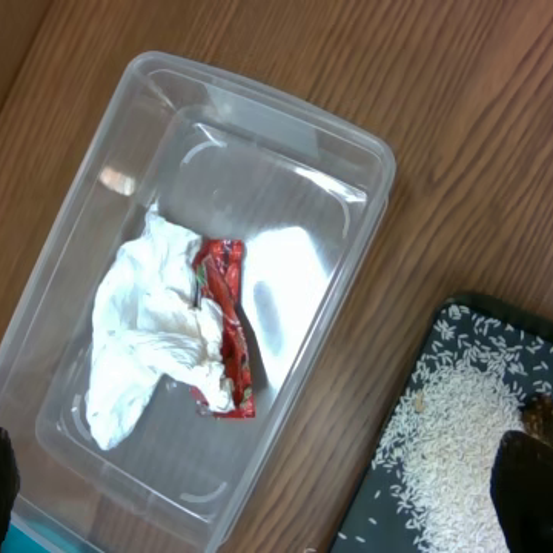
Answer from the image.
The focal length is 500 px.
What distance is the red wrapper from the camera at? 15 inches
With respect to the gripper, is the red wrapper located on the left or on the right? Left
